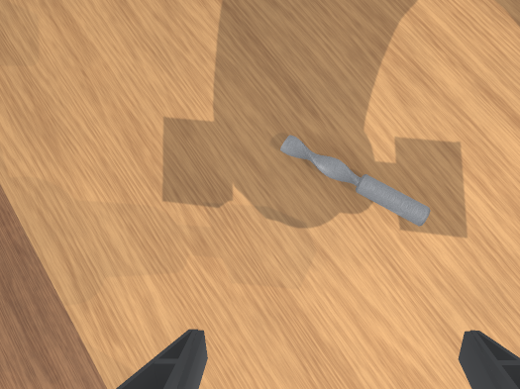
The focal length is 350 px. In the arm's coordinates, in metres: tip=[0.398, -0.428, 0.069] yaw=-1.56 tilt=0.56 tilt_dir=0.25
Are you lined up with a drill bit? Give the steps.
Drill bit: at (364, 184)
Going straight down, the gripper lands at: (342, 302)
Error right in the image ≈ 0.013 m
Error up in the image ≈ 0.063 m
Image right, in the arm's axes = (cos(yaw), sin(yaw)) = (cos(-1.56), sin(-1.56)) = (0.011, -1.000)
Image up, in the arm's axes = (-sin(yaw), cos(yaw)) = (1.000, 0.011)
Move = error right × image right + error up × image up = 0.013 × (0.011, -1.000) + 0.063 × (1.000, 0.011) = (0.063, -0.012) m
Target = tip + move = (0.398, -0.428) + (0.063, -0.012) = (0.461, -0.440) m
Length of the move = √(0.063² + (-0.012)²) = 0.064 m
Lined up (within 0.02 m)? 0.064 ≥ 0.02, so no
